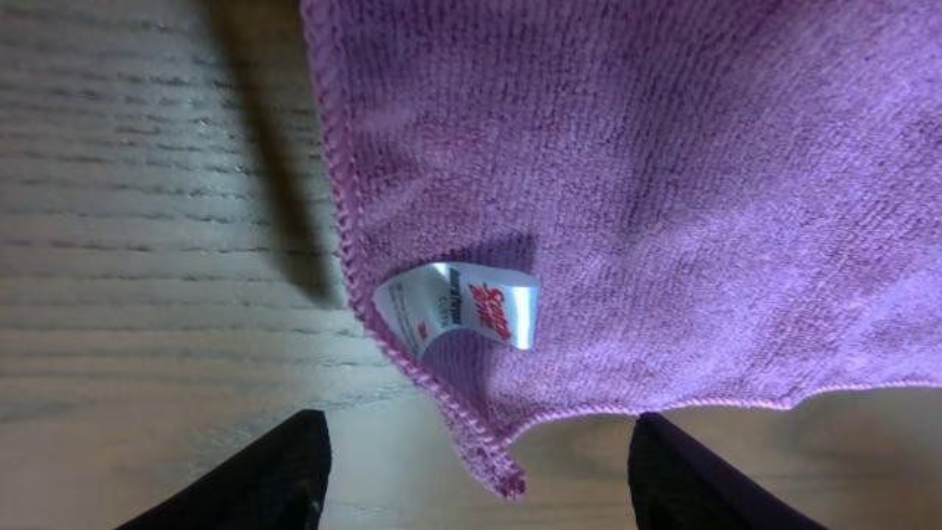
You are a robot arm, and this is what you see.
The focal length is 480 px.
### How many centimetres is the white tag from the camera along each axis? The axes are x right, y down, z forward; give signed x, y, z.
[-0.6, 0.7, 10.5]

